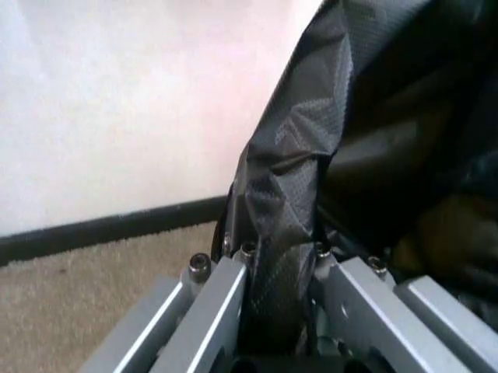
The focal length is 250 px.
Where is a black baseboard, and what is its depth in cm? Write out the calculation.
Location: (25, 246)
Endpoints: (110, 216), (115, 240)
Size in pixels = sqrt((115 - 110)**2 + (240 - 216)**2) = 25 px
Real size ~ 4.5 cm
Distance = focal length * real size / size in pixels = 250 * 4.5 / 25 = 45.0 cm
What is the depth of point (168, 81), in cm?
34.9
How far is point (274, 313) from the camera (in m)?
0.090
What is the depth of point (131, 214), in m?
0.469
